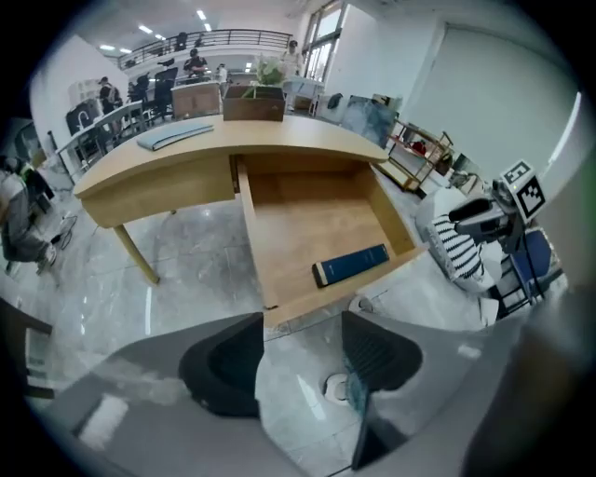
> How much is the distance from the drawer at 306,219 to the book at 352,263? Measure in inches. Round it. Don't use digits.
five inches
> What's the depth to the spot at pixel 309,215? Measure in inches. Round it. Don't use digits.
twelve inches
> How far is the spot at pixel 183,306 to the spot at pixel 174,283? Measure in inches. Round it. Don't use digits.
four inches
